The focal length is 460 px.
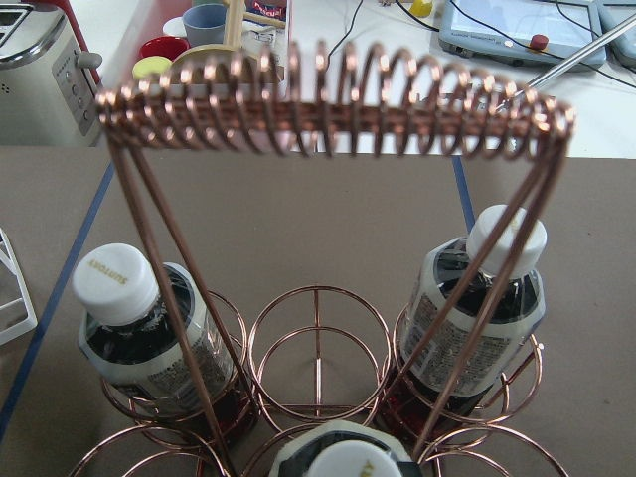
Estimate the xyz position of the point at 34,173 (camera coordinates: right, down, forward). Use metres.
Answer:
(-0.325, -0.077, 0.527)

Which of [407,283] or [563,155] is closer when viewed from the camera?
[563,155]

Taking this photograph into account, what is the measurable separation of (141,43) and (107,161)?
0.268 meters

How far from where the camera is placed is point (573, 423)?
1.183 feet

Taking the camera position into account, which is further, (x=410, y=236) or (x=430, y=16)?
(x=430, y=16)

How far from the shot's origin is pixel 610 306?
16.73 inches

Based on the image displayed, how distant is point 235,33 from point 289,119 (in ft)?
2.074

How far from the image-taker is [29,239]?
0.469 meters

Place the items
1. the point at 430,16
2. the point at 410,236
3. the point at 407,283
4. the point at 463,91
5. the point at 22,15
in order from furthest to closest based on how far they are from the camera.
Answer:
the point at 430,16 → the point at 22,15 → the point at 410,236 → the point at 407,283 → the point at 463,91

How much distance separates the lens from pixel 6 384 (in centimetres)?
37.6

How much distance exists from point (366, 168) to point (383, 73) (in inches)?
17.53

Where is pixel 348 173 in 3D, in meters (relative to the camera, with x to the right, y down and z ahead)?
(0.034, -0.078, 0.530)

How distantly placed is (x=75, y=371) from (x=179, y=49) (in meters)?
0.525

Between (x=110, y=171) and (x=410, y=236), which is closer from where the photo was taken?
(x=410, y=236)

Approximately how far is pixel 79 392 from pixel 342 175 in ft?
1.094

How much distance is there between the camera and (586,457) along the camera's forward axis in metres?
0.345

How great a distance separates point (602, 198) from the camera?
20.00 inches

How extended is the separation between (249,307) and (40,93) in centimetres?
39.6

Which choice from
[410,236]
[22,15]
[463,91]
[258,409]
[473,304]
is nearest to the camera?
[463,91]

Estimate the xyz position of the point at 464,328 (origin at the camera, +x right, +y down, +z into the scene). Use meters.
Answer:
(0.069, 0.041, 0.219)

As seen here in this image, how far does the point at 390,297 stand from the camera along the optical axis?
0.430 metres

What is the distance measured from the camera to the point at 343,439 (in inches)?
6.25

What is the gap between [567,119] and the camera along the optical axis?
0.283 feet
